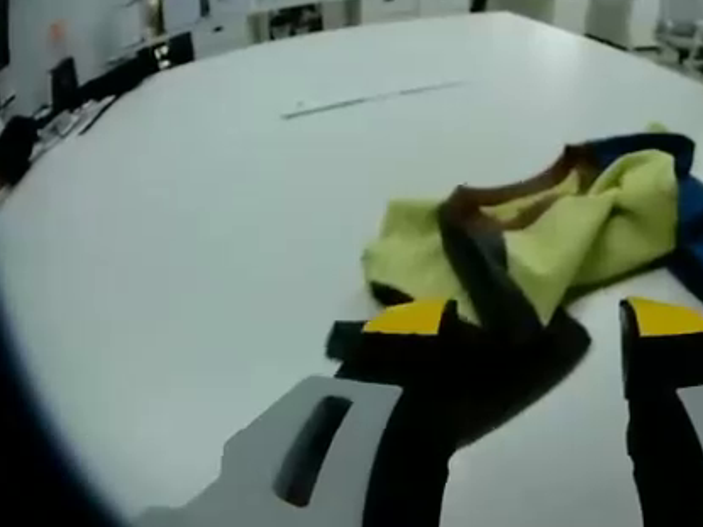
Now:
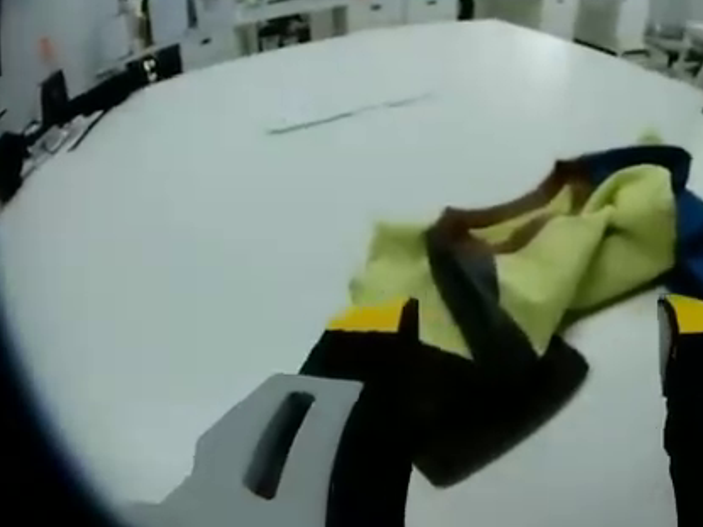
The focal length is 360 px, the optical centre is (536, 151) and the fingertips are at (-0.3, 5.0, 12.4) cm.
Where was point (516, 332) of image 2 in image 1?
[522, 302]
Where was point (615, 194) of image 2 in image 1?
[621, 176]
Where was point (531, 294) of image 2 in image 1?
[537, 267]
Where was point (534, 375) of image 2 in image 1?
[538, 344]
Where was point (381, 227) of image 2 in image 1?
[395, 204]
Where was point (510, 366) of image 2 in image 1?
[515, 334]
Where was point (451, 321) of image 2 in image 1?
[461, 290]
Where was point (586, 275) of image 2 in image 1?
[591, 252]
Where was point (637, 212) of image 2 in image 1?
[641, 193]
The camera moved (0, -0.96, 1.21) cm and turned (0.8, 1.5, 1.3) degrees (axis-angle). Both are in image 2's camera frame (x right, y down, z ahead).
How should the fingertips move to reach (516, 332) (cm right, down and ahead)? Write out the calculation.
Same point in image 1: (522, 302)
Lens distortion: too large to triangulate
Depth by eye ≈ 16.8 cm
Right of the camera ≈ -1.0 cm
Down from the camera ≈ 9.3 cm
From the fingertips = (right, down, depth) - fingertips = (-1.0, 9.3, 16.8) - (-0.3, 5.0, 12.4) = (-0.7, 4.3, 4.4) cm
Between the fingers? no
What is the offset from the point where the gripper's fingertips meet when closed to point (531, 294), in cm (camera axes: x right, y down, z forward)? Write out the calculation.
Same point in image 1: (537, 267)
Lens distortion: too large to triangulate
Depth by eye ≈ 19.3 cm
Right of the camera ≈ -0.3 cm
Down from the camera ≈ 8.1 cm
From the fingertips = (right, down, depth) - fingertips = (-0.3, 8.1, 19.3) - (-0.3, 5.0, 12.4) = (0.0, 3.1, 6.9) cm
Between the fingers? no
